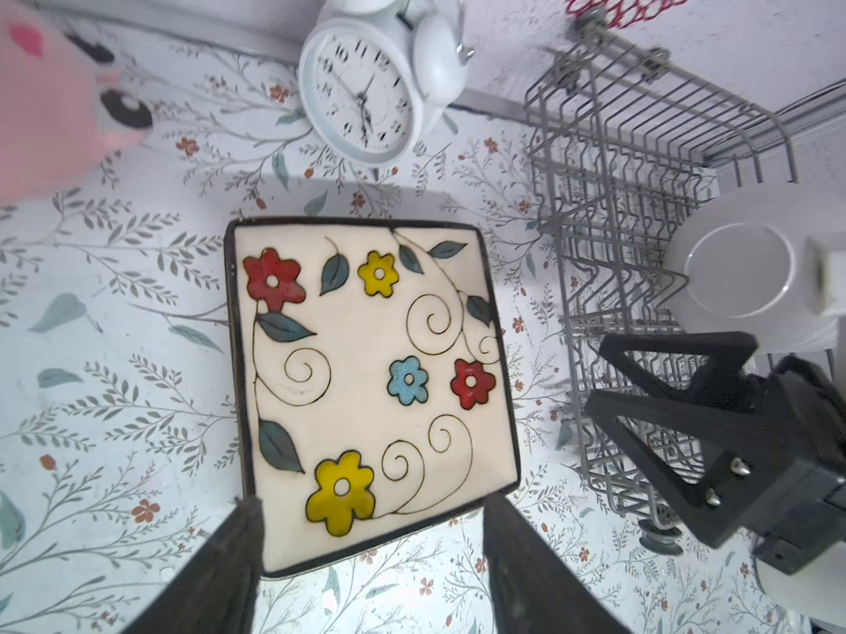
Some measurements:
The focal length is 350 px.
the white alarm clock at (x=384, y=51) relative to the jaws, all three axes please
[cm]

Right by 0.9 centimeters, up by 12.7 centimeters, forward by 21.3 centimeters.

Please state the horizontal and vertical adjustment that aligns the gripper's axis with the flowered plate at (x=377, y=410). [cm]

Right by 0.3 centimeters, down by 8.9 centimeters.

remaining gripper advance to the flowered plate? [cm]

Roughly 14.3 centimeters.

